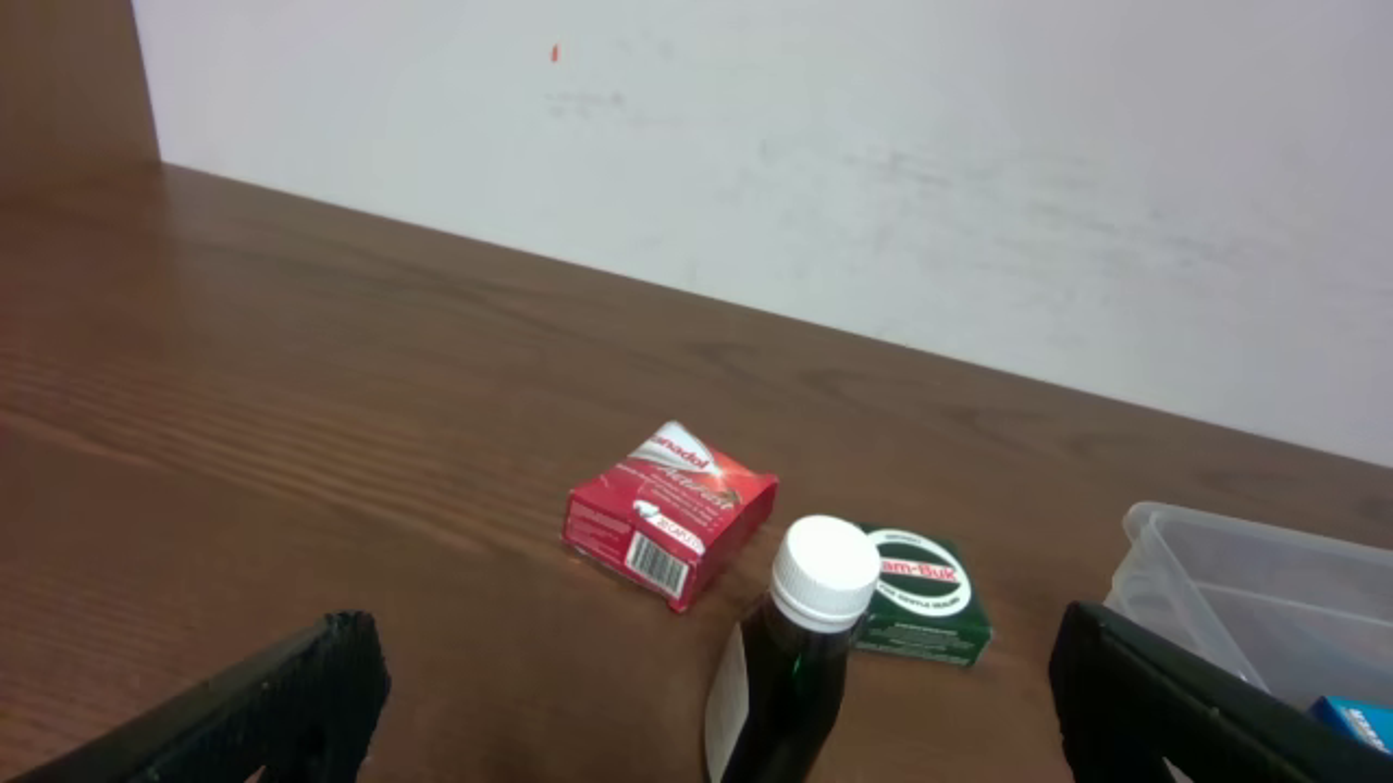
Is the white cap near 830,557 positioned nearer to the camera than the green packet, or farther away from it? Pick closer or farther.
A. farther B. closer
B.
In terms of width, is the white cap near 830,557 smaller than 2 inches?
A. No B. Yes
B.
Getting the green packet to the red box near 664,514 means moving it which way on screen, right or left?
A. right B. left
B.
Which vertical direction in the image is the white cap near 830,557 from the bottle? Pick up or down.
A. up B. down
A.
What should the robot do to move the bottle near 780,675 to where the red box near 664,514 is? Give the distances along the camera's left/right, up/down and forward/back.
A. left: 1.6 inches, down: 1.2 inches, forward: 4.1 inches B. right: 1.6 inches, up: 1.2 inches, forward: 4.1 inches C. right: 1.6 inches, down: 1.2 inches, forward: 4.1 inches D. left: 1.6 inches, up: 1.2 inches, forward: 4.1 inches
D.
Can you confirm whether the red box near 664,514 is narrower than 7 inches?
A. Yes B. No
A.
